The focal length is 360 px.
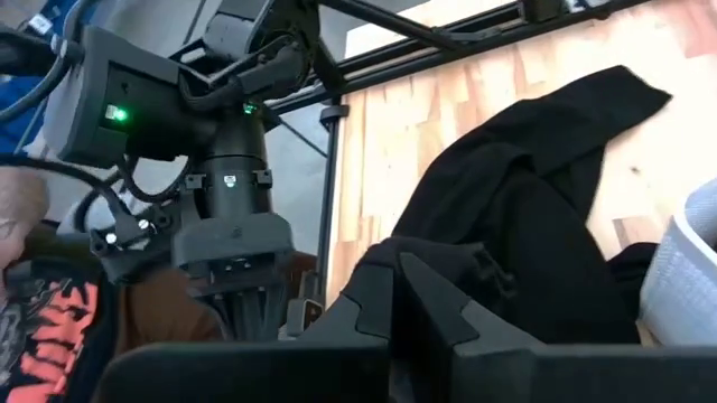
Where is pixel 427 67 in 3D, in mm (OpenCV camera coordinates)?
(121, -244, 641)

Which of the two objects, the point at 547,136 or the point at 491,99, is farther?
the point at 491,99

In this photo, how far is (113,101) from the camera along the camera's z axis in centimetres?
19.6

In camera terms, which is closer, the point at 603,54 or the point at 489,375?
the point at 489,375

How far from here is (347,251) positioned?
1.761 ft

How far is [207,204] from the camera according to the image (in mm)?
237

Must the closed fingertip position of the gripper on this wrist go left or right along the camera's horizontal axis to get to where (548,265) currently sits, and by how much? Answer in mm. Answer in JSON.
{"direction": "right", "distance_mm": 185}

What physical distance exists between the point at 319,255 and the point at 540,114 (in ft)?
1.187

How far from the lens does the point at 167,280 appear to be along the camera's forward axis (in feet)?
2.505

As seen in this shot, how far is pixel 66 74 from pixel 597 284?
44.6cm

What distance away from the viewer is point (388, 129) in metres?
0.616

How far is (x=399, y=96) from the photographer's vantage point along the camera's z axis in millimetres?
640

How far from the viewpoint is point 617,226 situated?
40.4 cm

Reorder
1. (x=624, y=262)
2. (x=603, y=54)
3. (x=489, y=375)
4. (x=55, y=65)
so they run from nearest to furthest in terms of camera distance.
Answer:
(x=489, y=375) < (x=55, y=65) < (x=624, y=262) < (x=603, y=54)

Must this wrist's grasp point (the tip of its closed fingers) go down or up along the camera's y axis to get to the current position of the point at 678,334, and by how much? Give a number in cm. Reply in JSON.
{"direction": "down", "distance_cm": 8.3}

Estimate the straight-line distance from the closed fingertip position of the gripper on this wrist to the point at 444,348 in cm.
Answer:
4.8

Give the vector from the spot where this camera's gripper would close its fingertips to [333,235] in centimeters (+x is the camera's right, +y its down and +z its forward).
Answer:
(-5.0, 2.8, 45.1)

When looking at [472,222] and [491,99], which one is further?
[491,99]

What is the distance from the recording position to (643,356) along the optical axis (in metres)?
0.035

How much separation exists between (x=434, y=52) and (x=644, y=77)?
0.307m

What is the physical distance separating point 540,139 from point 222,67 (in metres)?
0.380

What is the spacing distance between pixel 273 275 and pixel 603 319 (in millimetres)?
311

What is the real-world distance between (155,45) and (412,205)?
3595mm

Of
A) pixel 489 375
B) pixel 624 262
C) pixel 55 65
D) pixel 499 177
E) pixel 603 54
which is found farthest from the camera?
pixel 603 54

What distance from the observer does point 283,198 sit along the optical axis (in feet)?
5.501

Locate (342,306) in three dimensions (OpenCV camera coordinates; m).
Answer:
(-0.003, 0.019, 0.069)

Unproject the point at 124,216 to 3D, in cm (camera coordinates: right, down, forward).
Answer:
(-14.8, 0.7, 22.8)
